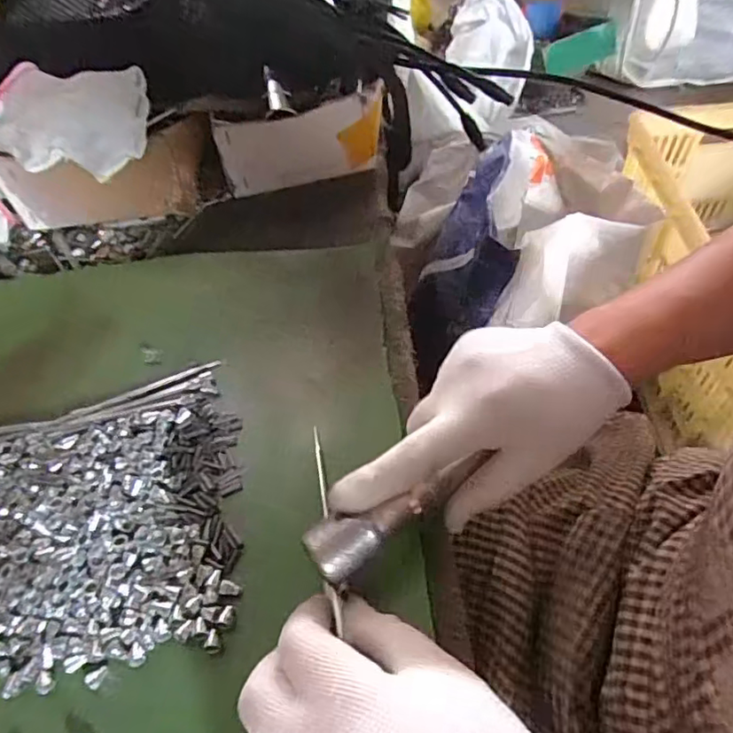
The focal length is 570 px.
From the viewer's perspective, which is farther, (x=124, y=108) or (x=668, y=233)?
(x=668, y=233)

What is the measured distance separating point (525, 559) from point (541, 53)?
964mm

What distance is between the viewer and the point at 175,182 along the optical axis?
43.8 centimetres

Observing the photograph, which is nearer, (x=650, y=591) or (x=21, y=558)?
(x=21, y=558)

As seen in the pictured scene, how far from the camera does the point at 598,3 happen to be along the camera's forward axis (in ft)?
3.734

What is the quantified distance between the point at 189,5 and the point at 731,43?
1.107 metres

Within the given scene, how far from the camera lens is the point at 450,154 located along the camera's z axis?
0.682 metres

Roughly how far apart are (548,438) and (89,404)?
0.895ft

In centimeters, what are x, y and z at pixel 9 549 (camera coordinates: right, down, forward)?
(-18.0, 9.3, 30.4)

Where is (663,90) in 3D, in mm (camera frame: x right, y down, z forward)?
(632, -584, 1178)

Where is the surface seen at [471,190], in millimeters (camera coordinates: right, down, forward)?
(114, -189, 610)

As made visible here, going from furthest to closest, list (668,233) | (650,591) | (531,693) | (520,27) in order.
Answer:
1. (520,27)
2. (668,233)
3. (531,693)
4. (650,591)

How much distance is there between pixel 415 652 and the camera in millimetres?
236

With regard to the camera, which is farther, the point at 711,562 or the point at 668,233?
the point at 668,233

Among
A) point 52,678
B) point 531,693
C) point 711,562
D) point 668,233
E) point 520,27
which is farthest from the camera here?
point 520,27

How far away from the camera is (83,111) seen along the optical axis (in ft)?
1.286

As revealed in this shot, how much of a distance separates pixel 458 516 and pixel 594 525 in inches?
6.83

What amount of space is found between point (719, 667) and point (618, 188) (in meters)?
0.617

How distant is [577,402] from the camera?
280mm

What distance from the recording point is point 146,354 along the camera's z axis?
375mm

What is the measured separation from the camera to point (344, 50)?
442 mm

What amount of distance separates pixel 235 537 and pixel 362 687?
0.118 metres

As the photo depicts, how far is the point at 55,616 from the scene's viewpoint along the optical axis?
287 millimetres
